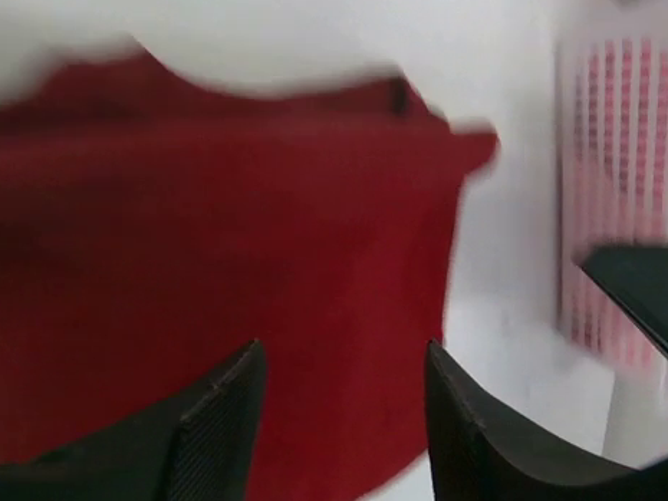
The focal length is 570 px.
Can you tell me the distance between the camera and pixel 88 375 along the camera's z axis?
207mm

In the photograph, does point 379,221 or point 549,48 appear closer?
point 379,221

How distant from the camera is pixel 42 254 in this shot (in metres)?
0.192

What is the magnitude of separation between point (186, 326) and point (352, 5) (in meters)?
0.175

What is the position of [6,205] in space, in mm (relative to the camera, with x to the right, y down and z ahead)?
(-102, -14, 181)

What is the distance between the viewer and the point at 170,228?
221 mm

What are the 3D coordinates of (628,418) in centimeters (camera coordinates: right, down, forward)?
(36.4, 20.7, 66.4)

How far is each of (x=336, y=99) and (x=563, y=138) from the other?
9.75 inches

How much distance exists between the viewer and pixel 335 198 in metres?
0.274

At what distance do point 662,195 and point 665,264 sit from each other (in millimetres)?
217

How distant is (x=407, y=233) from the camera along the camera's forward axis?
0.327 m

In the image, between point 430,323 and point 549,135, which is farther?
point 549,135

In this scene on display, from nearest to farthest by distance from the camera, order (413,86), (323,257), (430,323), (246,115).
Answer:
1. (246,115)
2. (323,257)
3. (413,86)
4. (430,323)

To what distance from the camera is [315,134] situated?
259mm

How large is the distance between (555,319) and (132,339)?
408 millimetres

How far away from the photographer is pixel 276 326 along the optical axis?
26.9 centimetres

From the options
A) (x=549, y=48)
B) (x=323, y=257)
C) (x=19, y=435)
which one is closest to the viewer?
(x=19, y=435)

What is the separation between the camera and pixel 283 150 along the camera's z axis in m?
0.247

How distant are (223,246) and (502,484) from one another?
192 millimetres

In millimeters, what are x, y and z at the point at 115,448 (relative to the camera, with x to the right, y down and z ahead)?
(-31, 28, 79)

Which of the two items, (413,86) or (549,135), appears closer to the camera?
(413,86)

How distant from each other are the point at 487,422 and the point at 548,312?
445mm

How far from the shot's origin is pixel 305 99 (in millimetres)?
270
